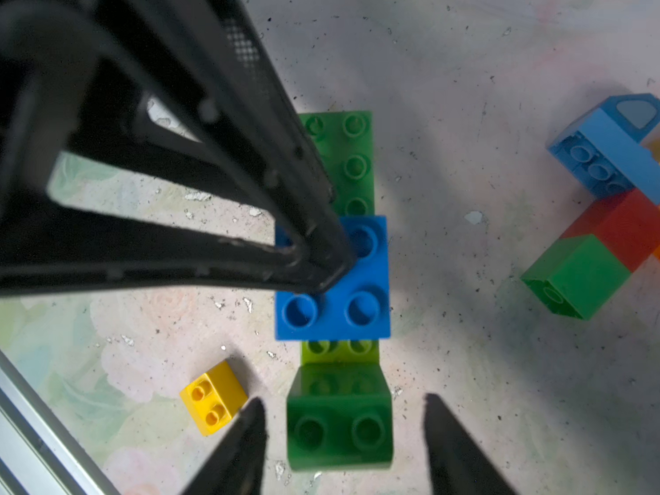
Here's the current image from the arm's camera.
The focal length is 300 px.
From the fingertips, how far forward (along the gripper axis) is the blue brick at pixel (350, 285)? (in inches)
0.2 inches
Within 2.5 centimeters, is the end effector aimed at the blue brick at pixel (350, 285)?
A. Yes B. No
B
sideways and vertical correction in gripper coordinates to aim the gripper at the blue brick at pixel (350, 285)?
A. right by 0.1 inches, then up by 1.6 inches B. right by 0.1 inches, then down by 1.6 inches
A
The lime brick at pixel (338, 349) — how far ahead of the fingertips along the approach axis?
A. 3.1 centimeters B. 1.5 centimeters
B
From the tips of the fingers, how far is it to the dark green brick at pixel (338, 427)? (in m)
0.014 meters
